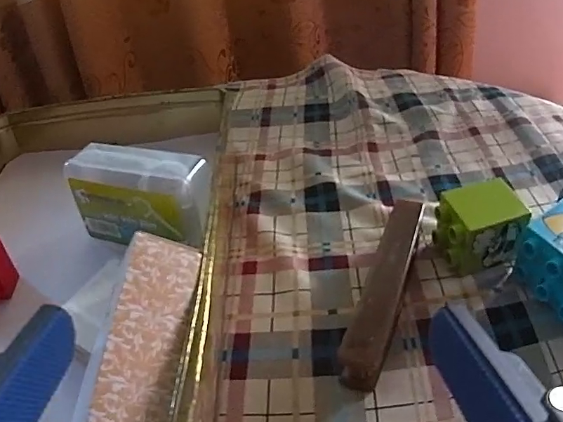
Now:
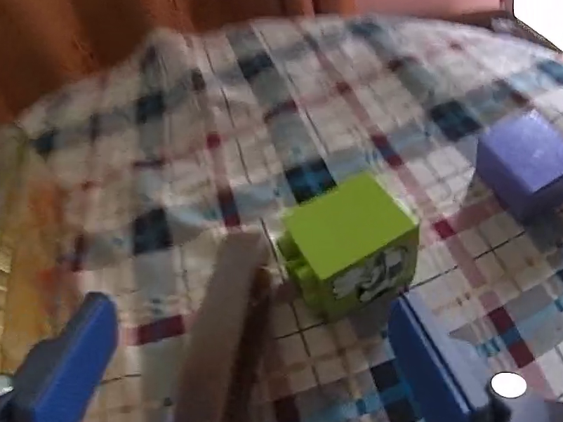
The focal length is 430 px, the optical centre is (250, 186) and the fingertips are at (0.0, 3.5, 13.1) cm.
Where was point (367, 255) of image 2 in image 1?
[499, 222]
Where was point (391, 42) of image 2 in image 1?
[511, 106]
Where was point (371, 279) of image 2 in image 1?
[495, 246]
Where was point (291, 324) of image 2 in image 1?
[432, 273]
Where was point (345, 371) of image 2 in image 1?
[468, 308]
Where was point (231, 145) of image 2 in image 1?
[386, 153]
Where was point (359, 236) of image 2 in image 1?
[494, 211]
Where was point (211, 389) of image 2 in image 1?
[389, 296]
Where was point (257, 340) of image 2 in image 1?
[409, 277]
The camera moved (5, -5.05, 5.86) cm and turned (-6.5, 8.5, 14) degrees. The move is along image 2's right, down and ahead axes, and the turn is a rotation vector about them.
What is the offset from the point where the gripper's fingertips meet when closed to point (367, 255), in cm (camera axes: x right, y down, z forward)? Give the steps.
Same point in image 1: (499, 222)
Lens distortion: noticeable, but triangulation still works here
Without the rotation = (499, 222) rotated by (6.5, -8.5, -14) degrees = (417, 123)
Disparity in y = 123 - 255 = -132 px
Pixels from centre = 123 - 186 = -63 px
Depth = (focal length × move down - pixels from centre × move ahead) / disparity = (430 × (-5.05) - (-63) × 5.86) / (-132) = (-2171.5 - (-369.18)) / (-132) = -1802.32 / (-132) = 13.7 cm
Right of the camera ≈ 3.8 cm
Down from the camera ≈ 2.3 cm
Offset = (right, down, depth) - fingertips = (3.8, 2.3, 13.7) - (0.0, 3.5, 13.1) = (3.8, -1.2, 0.6) cm
Would closing now pinch that exact spot? maybe
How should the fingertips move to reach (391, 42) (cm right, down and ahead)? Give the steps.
Same point in image 1: (511, 106)
Lens distortion: too large to triangulate
Depth ≈ 25.5 cm
Right of the camera ≈ 9.0 cm
Down from the camera ≈ -9.2 cm
Offset = (right, down, depth) - fingertips = (9.0, -9.2, 25.5) - (0.0, 3.5, 13.1) = (9.0, -12.7, 12.4) cm
Would closing now pinch that exact spot? no
